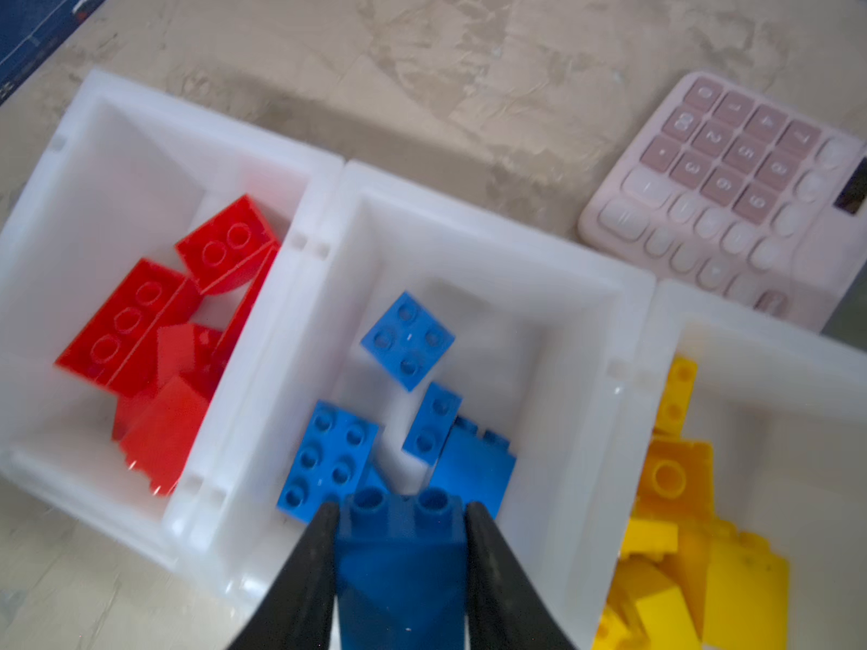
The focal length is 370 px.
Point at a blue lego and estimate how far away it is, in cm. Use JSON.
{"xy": [406, 342], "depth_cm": 16.6}
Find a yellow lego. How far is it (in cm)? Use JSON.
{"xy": [677, 394], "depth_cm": 15.7}
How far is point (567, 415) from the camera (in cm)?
13.3
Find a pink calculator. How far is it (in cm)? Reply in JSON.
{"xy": [749, 201], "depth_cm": 18.8}
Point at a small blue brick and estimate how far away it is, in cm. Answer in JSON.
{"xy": [427, 434], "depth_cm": 15.8}
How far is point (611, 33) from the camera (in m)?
0.234
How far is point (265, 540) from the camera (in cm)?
17.2
